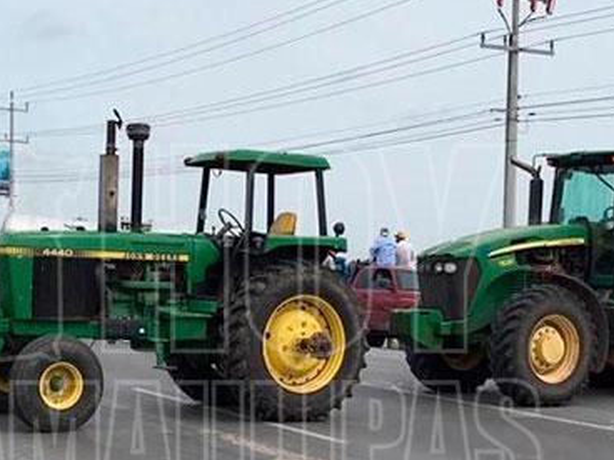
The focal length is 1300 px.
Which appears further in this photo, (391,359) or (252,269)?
(391,359)

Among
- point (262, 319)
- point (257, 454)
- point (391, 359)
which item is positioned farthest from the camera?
point (391, 359)

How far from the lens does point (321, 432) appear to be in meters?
10.5

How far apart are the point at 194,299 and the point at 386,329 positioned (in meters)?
3.26

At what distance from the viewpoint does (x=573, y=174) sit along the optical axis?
14280 millimetres

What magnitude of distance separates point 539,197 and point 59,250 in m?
5.54

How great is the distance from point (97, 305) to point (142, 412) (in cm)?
114

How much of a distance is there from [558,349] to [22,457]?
590cm

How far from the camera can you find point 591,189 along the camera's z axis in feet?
46.2

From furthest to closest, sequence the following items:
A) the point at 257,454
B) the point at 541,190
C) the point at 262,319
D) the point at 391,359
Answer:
the point at 391,359
the point at 541,190
the point at 262,319
the point at 257,454

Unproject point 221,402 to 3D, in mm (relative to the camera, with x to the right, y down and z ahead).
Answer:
(-780, 1564, 11708)

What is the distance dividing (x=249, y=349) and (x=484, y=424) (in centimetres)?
215

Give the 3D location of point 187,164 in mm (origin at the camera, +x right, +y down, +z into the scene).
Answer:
(-1060, -585, 11455)

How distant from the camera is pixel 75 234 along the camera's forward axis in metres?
10.7

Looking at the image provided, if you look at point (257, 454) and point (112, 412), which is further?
point (112, 412)

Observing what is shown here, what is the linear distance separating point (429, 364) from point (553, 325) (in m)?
1.79

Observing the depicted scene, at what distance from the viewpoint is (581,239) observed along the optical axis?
13710mm

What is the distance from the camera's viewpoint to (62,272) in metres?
10.6

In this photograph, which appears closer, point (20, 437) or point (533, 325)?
point (20, 437)

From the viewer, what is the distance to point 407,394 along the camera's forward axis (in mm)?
13658

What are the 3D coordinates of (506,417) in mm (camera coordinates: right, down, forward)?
(1791, 1690, 11759)

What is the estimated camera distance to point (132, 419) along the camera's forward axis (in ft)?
35.4

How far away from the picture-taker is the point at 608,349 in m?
13.3
